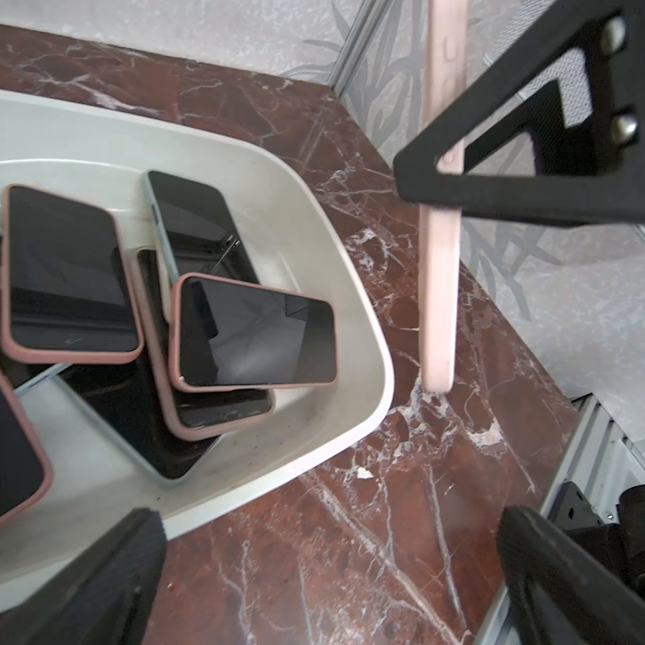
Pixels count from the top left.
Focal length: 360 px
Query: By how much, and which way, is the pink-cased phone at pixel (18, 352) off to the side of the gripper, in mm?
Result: 171 mm left
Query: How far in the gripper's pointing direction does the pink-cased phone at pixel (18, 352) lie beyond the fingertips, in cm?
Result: Approximately 10.8 cm
